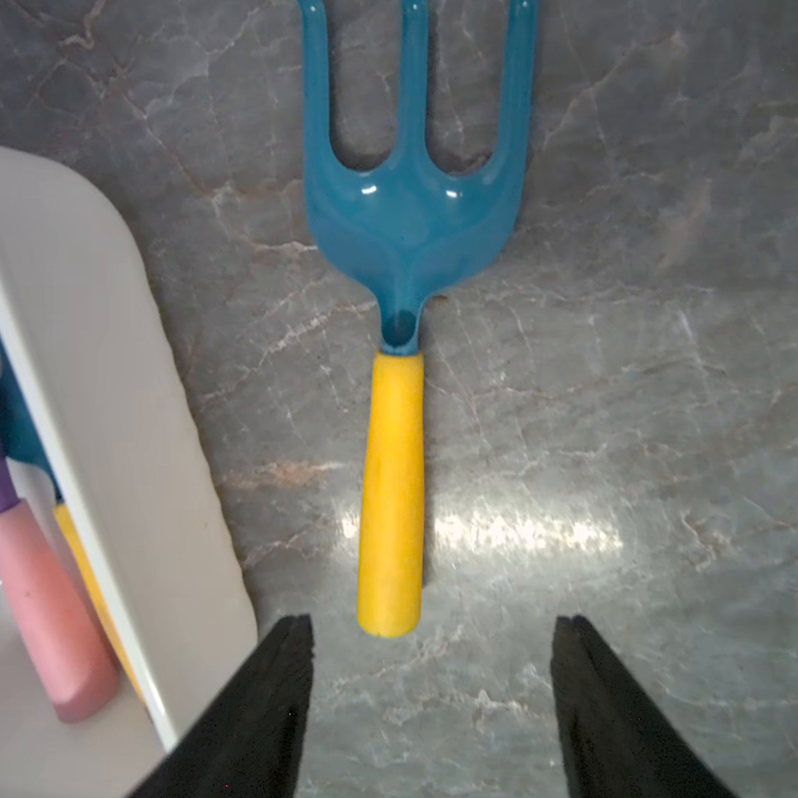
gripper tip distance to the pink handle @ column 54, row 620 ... 199 mm.
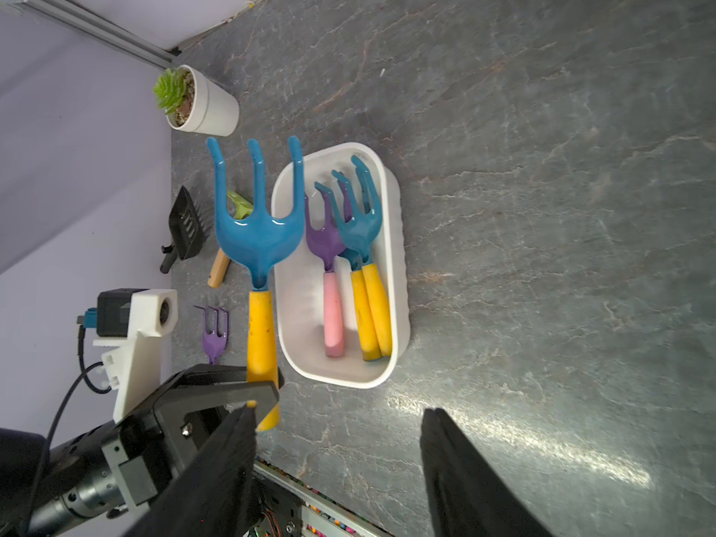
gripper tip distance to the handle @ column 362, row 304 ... 280 mm.
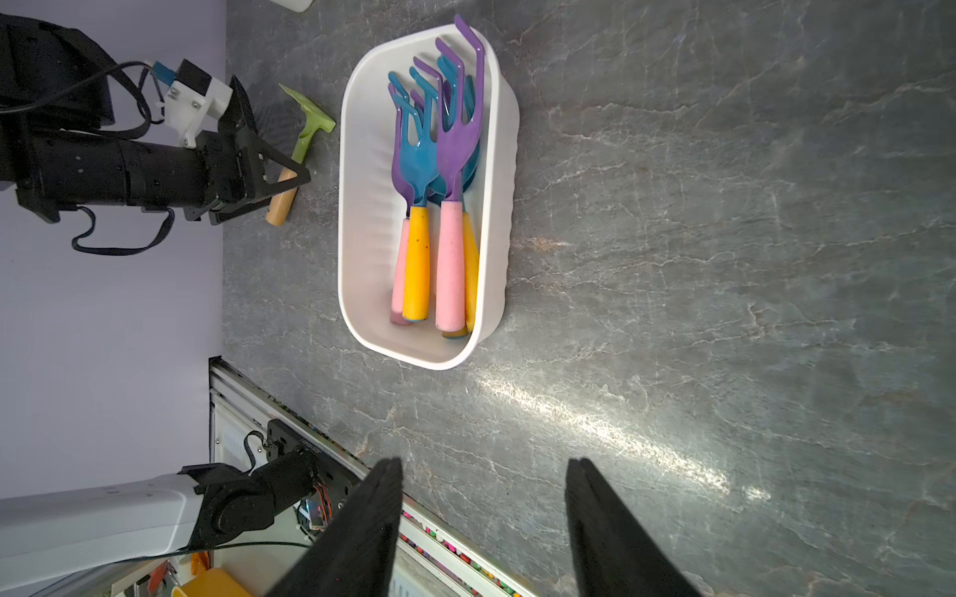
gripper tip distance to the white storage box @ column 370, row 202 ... 296 mm.
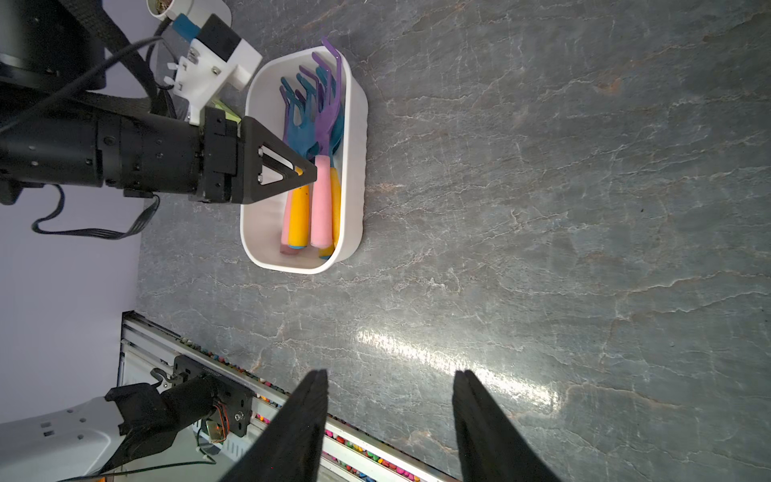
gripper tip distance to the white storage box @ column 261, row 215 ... 338 mm.
